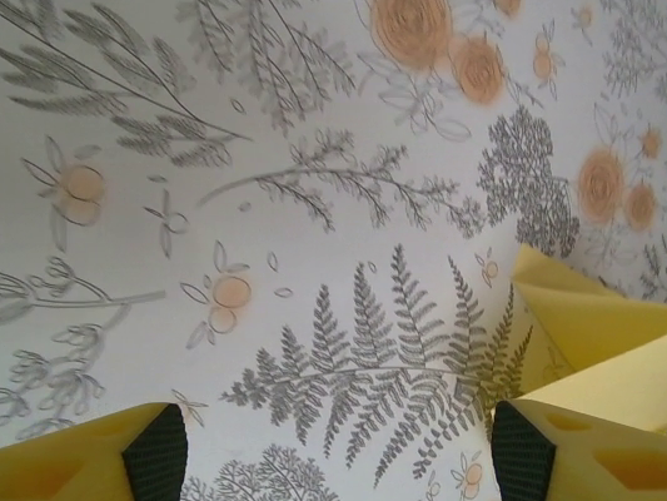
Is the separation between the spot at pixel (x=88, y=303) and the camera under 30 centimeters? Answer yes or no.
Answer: yes
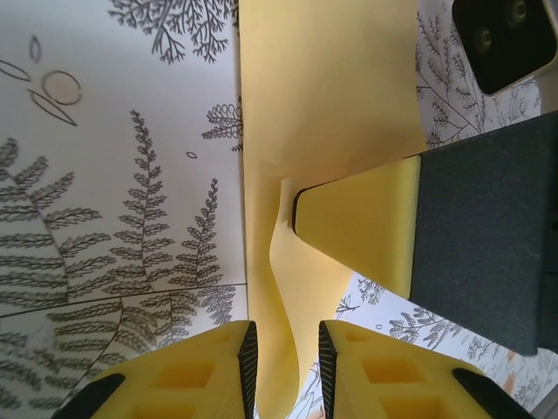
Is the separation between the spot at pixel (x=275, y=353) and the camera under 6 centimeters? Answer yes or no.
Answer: no
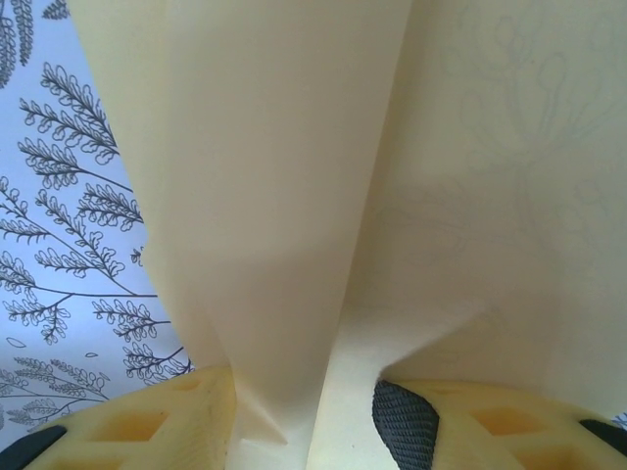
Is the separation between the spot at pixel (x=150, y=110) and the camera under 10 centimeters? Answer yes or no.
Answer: yes
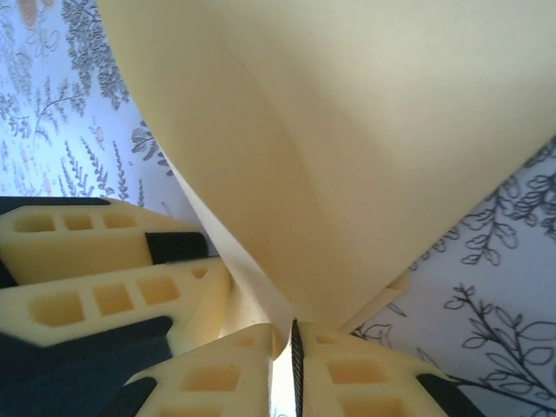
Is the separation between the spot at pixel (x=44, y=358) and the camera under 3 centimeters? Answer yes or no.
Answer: no
